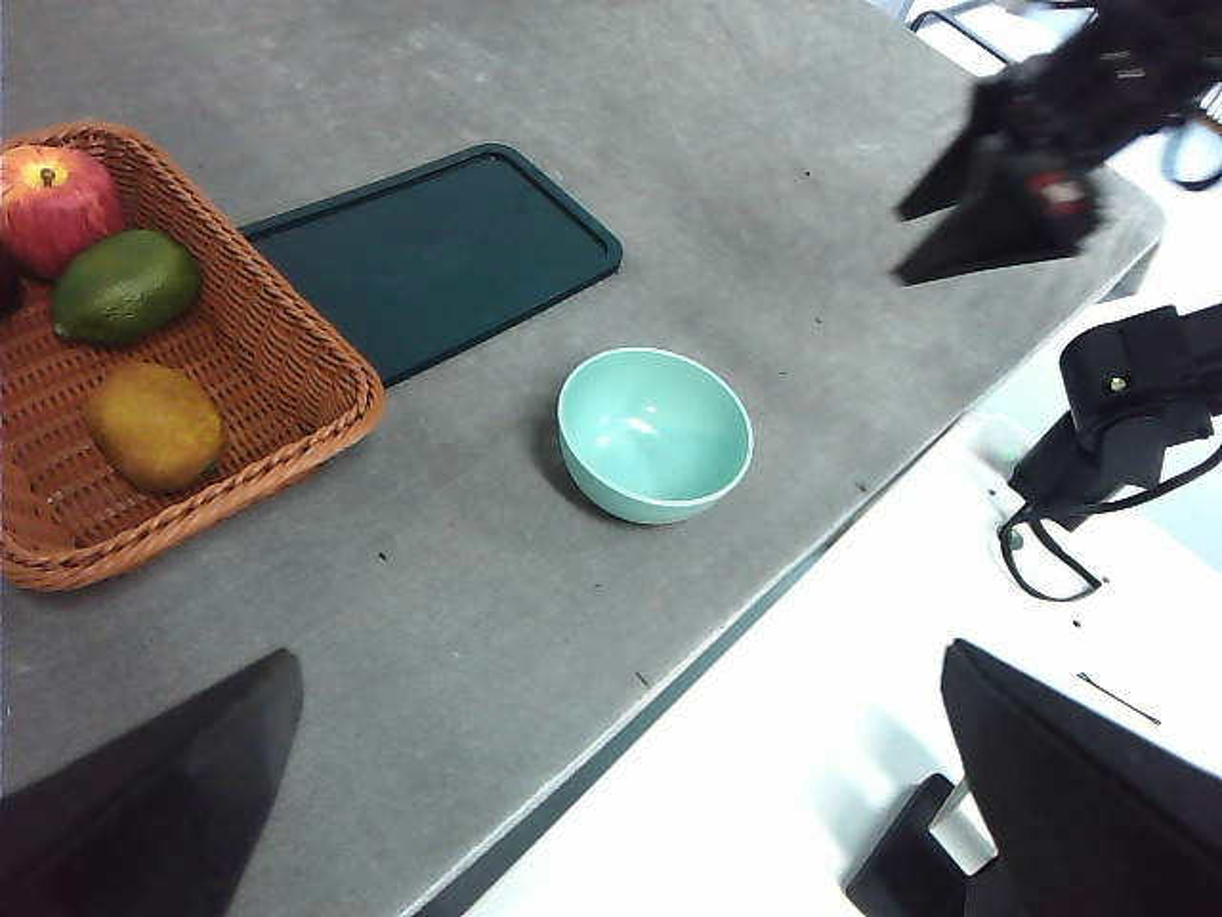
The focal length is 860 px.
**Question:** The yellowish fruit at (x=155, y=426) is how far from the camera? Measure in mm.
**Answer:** 432 millimetres.

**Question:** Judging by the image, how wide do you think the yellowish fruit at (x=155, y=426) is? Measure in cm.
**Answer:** 6.8 centimetres.

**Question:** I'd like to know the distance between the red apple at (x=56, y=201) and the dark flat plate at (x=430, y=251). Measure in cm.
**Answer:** 22.8 centimetres.

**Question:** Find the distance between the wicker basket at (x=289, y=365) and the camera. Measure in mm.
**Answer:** 494 millimetres.

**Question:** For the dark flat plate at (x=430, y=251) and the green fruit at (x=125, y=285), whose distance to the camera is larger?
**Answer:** The dark flat plate.

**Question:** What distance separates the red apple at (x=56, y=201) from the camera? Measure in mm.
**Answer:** 476 millimetres.

